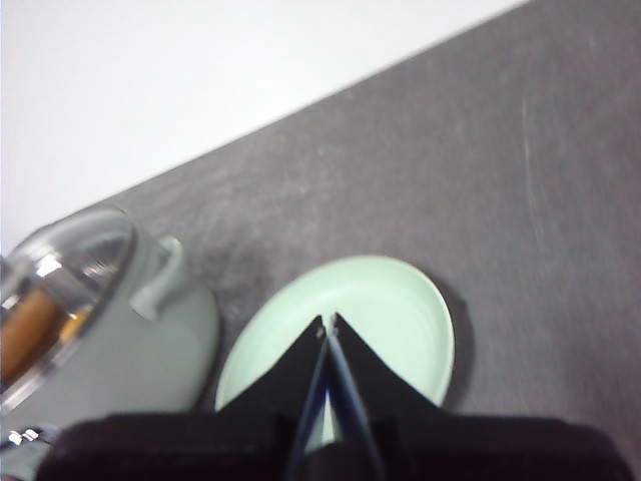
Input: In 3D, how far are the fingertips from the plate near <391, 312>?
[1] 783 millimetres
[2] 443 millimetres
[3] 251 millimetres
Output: 3
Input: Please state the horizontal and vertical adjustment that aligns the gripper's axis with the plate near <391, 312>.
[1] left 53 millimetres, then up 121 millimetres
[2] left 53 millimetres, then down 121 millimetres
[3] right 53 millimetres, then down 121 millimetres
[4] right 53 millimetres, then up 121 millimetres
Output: 3
